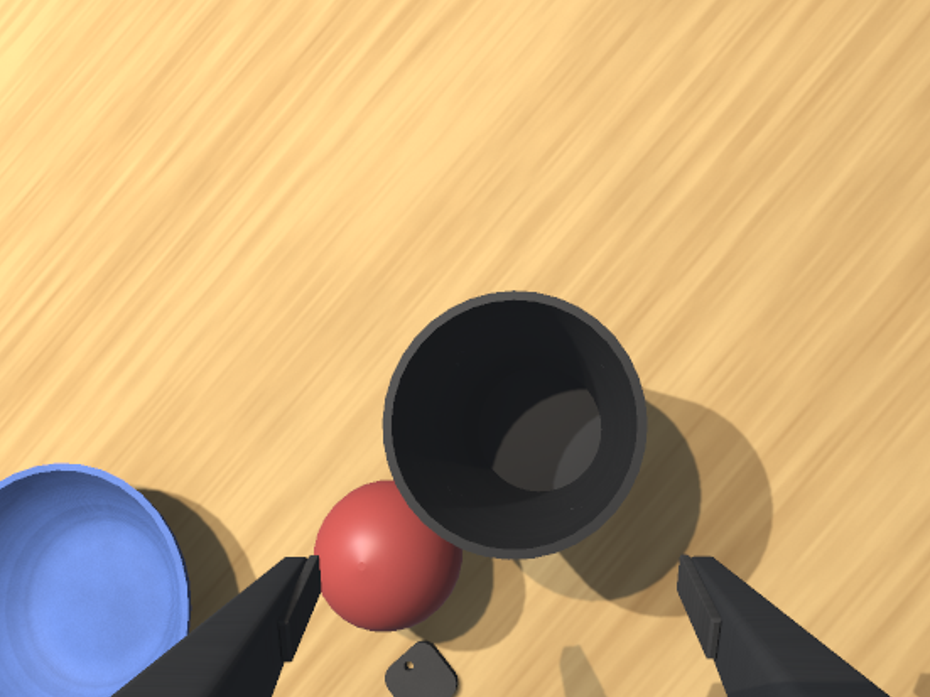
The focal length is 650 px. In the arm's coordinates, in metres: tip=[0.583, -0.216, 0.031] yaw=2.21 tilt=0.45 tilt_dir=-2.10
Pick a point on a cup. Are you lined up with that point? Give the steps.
Cup: at (515, 424)
Going straight down, the gripper lands at: (549, 520)
Gap right in the picture ≈ -0.018 m
Gap up in the picture ≈ 0.035 m
Picture right, in the arm's axes = (cos(yaw), sin(yaw)) = (cos(2.21), sin(2.21)) = (-0.597, 0.803)
Picture up, in the arm's axes = (-sin(yaw), cos(yaw)) = (-0.803, -0.597)
Move = gap right × picture right + gap up × picture up = -0.018 × (-0.597, 0.803) + 0.035 × (-0.803, -0.597) = (-0.017, -0.035) m
New position = tip + move = (0.583, -0.216) + (-0.017, -0.035) = (0.566, -0.251) m
Distance to move = √((-0.017)² + (-0.035)²) = 0.039 m
Lined up (within 0.02 m)? 0.039 ≥ 0.02, so no
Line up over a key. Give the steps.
Key: at (427, 687)
Going straight down, the gripper lands at: (549, 520)
Gap right in the picture ≈ -0.055 m
Gap up in the picture ≈ -0.074 m
Picture right, in the arm's axes = (cos(yaw), sin(yaw)) = (cos(2.21), sin(2.21)) = (-0.597, 0.803)
Picture up, in the arm's axes = (-sin(yaw), cos(yaw)) = (-0.803, -0.597)
Move = gap right × picture right + gap up × picture up = -0.055 × (-0.597, 0.803) + (-0.074) × (-0.803, -0.597) = (0.092, 0.000) m
New position = tip + move = (0.583, -0.216) + (0.092, 0.000) = (0.675, -0.216) m
Distance to move = √(0.092² + 0.000²) = 0.092 m
Lined up to begin with (within 0.02 m)? 0.092 ≥ 0.02, so no
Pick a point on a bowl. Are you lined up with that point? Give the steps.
Bowl: at (68, 601)
Going straight down, the gripper lands at: (549, 520)
Gap right in the picture ≈ -0.225 m
Gap up in the picture ≈ -0.046 m
Picture right, in the arm's axes = (cos(yaw), sin(yaw)) = (cos(2.21), sin(2.21)) = (-0.597, 0.803)
Picture up, in the arm's axes = (-sin(yaw), cos(yaw)) = (-0.803, -0.597)
Move = gap right × picture right + gap up × picture up = -0.225 × (-0.597, 0.803) + (-0.046) × (-0.803, -0.597) = (0.171, -0.153) m
New position = tip + move = (0.583, -0.216) + (0.171, -0.153) = (0.754, -0.369) m
Distance to move = √(0.171² + (-0.153)²) = 0.229 m
Lined up (within 0.02 m)? 0.229 ≥ 0.02, so no
